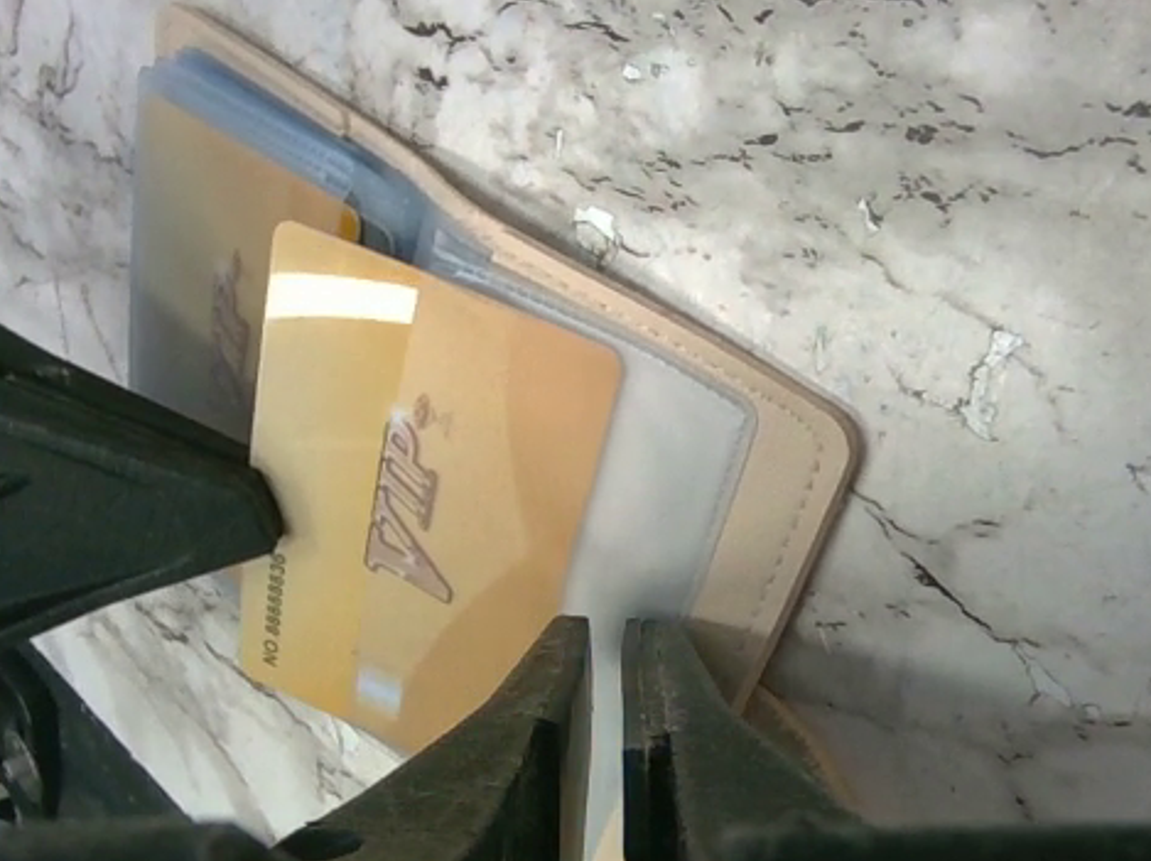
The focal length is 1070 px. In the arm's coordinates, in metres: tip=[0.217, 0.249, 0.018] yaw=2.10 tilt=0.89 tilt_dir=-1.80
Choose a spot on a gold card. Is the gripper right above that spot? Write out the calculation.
Gold card: at (435, 413)
Where the gripper would land: (662, 616)
Gap right in the picture ≈ -0.031 m
Gap up in the picture ≈ 0.028 m
Picture right, in the arm's axes = (cos(yaw), sin(yaw)) = (cos(2.10), sin(2.10)) = (-0.505, 0.863)
Picture up, in the arm's axes = (-sin(yaw), cos(yaw)) = (-0.863, -0.505)
Move = gap right * picture right + gap up * picture up = -0.031 * (-0.505, 0.863) + 0.028 * (-0.863, -0.505) = (-0.009, -0.041) m
Target = tip + move = (0.217, 0.249) + (-0.009, -0.041) = (0.208, 0.208) m
Length of the move = sqrt((-0.009)^2 + (-0.041)^2) = 0.042 m
Lined up (within 0.02 m)? 0.042 >= 0.02, so no
